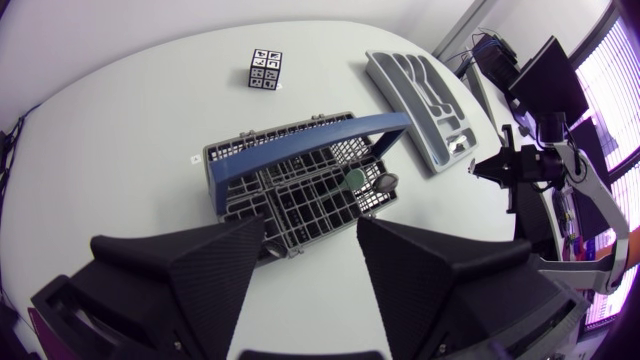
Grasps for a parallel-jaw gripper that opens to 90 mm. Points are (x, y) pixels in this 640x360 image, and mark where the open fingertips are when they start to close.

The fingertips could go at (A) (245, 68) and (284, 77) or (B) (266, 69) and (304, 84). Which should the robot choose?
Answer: A

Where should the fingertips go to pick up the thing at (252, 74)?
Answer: [[246, 67], [283, 72]]

